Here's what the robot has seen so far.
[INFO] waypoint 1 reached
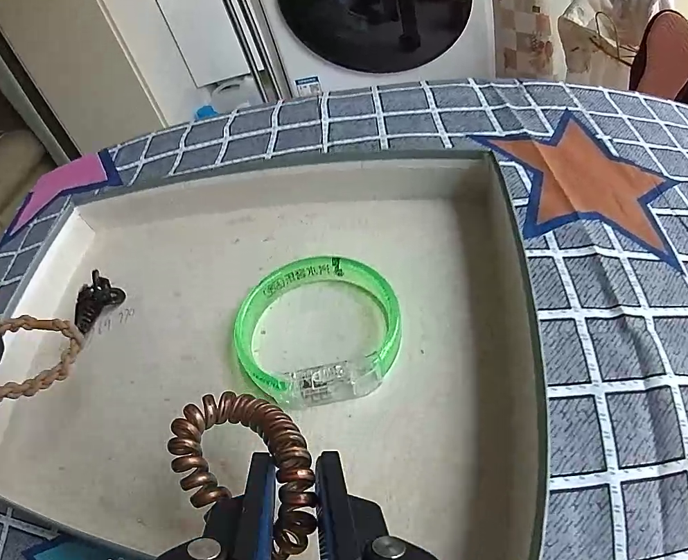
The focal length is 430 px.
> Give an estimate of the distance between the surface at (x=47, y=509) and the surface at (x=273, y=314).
0.158 meters
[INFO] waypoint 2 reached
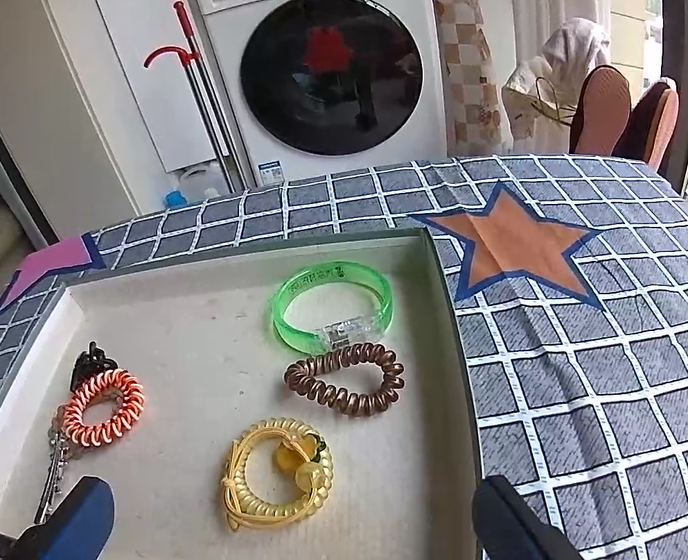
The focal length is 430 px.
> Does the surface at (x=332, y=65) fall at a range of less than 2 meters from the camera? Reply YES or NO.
YES
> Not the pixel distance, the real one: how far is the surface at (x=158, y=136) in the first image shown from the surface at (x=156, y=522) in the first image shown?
0.346 meters
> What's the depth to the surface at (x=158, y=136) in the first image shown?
0.370 meters
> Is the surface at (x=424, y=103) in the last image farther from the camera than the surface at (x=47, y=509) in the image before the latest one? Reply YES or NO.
YES
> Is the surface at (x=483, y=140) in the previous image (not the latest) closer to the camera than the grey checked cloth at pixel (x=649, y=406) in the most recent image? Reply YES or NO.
NO
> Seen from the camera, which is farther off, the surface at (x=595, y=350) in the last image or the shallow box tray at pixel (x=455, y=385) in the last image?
the surface at (x=595, y=350) in the last image
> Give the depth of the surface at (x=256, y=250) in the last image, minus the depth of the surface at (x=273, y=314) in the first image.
0.079 meters
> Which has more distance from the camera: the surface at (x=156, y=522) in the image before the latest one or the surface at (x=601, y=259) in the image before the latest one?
the surface at (x=601, y=259) in the image before the latest one
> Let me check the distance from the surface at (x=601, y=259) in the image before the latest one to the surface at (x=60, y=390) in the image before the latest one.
0.311 meters
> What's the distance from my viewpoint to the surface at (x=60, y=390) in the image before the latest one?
0.200 meters
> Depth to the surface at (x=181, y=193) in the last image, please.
1.246 meters
